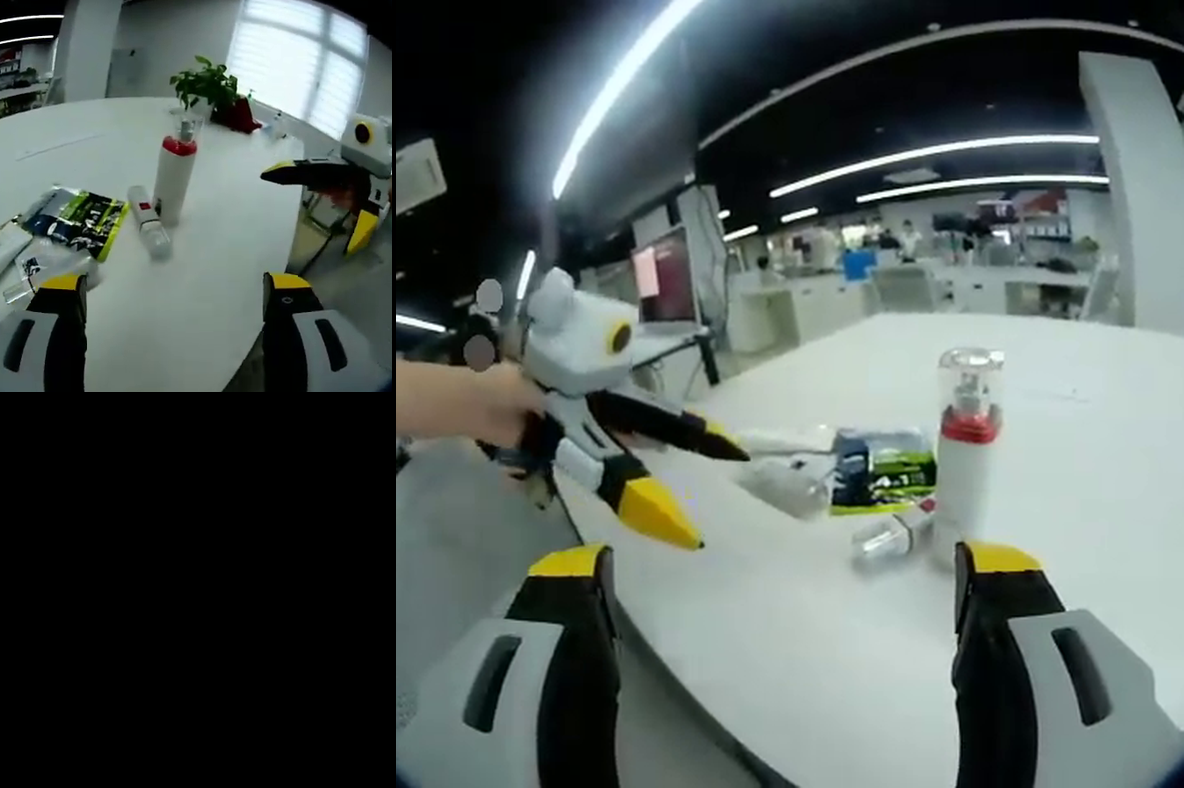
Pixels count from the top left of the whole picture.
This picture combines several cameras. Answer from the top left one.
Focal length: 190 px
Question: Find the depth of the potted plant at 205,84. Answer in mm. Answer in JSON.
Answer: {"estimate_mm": 790}

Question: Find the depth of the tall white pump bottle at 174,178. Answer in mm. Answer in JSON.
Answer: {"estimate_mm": 238}

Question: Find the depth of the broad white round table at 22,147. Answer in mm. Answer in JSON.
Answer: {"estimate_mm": 339}

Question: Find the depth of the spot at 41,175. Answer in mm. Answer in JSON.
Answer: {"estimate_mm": 285}

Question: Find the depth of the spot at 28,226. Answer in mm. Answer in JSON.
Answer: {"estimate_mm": 187}

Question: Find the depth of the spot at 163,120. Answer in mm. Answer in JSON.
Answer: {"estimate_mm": 762}

